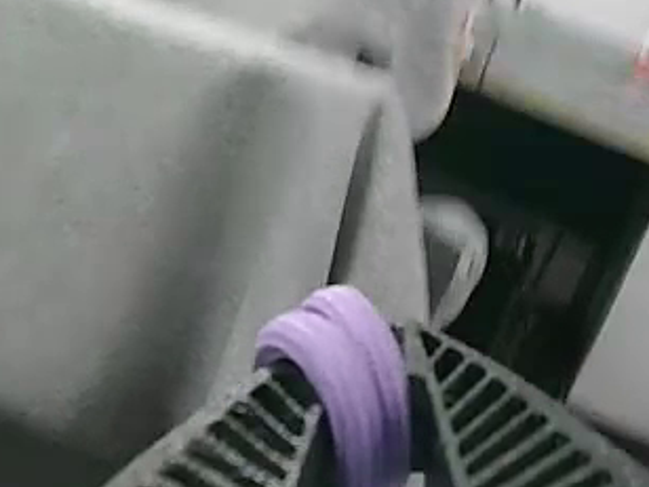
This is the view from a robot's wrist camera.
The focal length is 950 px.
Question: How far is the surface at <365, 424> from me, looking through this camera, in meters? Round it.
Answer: around 0.11m

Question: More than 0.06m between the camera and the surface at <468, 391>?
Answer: yes

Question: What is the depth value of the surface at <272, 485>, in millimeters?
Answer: around 100mm

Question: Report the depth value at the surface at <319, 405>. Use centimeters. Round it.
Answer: around 11cm

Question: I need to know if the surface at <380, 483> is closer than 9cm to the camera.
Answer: no

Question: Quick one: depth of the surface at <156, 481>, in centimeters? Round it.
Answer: around 10cm

